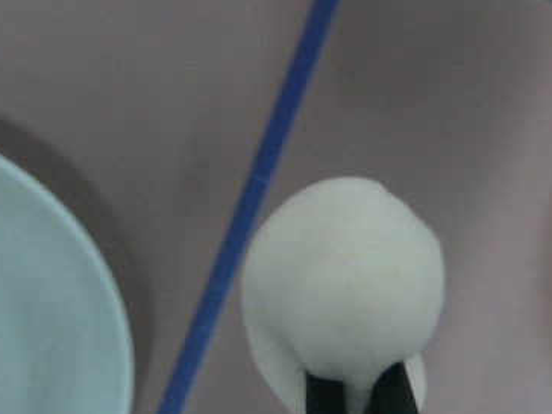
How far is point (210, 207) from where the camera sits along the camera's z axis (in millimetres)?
289

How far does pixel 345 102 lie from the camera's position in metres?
0.294

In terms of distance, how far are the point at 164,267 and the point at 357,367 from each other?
151mm

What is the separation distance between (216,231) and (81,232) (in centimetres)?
5.7

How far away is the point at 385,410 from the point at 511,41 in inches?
8.72

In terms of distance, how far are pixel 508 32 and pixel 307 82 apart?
9.7 cm

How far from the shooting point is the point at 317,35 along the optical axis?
283 mm

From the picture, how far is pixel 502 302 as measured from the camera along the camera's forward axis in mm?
338

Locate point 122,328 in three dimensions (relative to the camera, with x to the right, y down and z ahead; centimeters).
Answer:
(-5.7, 4.5, 26.9)

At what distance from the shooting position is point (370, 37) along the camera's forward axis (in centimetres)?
29.0

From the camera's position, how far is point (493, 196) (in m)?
0.323

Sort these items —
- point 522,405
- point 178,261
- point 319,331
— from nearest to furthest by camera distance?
1. point 319,331
2. point 178,261
3. point 522,405

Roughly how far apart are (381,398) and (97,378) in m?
0.158

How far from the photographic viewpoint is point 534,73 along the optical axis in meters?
0.313

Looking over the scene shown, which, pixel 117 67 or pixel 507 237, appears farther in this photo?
pixel 507 237

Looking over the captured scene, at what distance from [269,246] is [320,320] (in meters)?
0.029

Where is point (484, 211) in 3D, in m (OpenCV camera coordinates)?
(0.097, 0.002, 0.324)

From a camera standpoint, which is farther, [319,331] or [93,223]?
[93,223]

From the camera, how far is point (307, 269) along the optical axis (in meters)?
0.167

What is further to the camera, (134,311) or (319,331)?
(134,311)

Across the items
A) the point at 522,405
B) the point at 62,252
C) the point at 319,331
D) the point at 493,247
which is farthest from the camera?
the point at 522,405

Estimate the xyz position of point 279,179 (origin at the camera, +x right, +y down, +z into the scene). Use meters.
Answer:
(0.002, -0.012, 0.294)

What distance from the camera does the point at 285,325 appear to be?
0.545 feet
